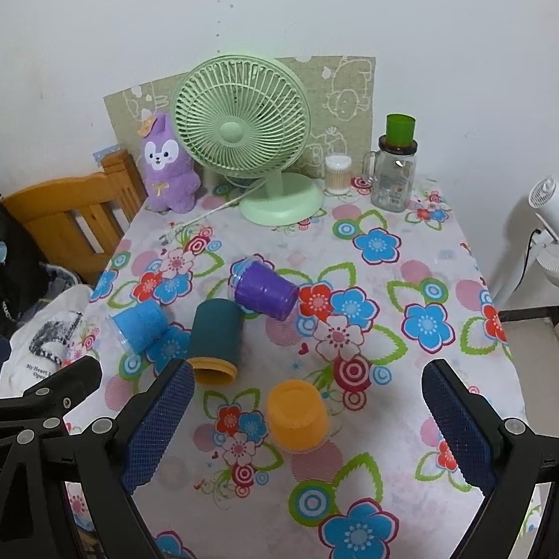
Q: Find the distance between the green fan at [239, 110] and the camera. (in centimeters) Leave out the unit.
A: 36
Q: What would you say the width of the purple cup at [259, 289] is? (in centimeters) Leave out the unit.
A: 6
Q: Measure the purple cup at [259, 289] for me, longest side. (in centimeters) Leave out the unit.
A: 9
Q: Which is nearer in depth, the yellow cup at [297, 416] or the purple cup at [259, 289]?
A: yellow cup
